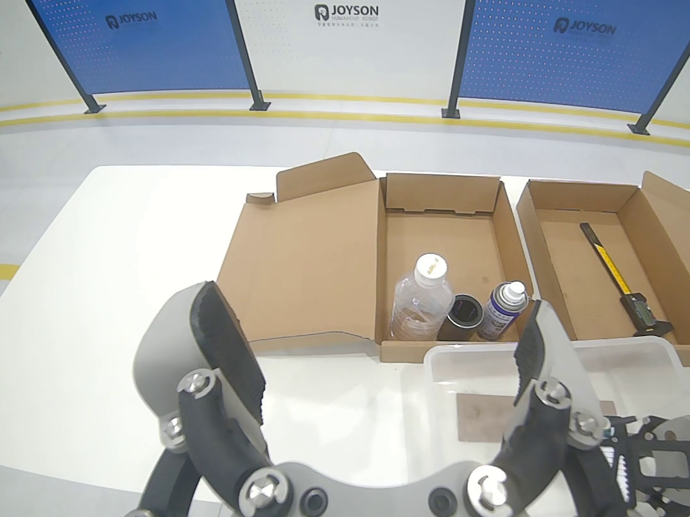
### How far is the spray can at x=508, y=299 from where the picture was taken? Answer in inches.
Somewhere near 14.6 inches.

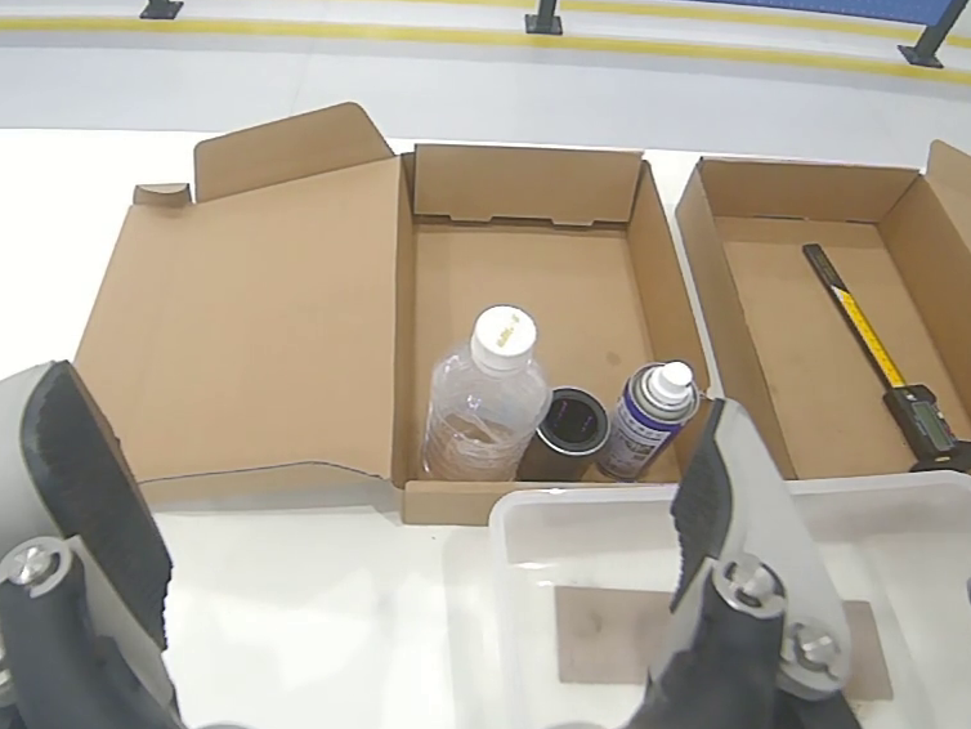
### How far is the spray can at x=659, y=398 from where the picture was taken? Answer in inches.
Somewhere near 14.5 inches.

